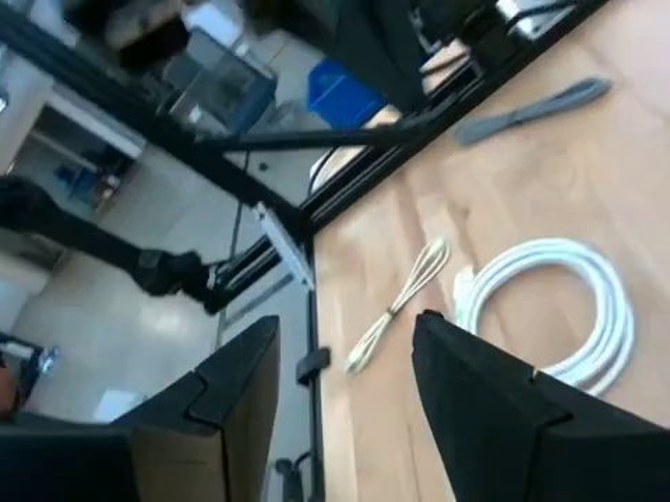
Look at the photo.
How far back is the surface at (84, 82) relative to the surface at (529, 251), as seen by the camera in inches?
approximately 4.4 in
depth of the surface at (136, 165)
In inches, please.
approximately 227.4 in
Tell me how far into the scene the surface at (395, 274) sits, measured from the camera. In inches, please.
approximately 21.4 in
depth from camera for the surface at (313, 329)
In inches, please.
approximately 23.9 in
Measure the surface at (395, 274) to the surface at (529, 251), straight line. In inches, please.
approximately 6.6 in
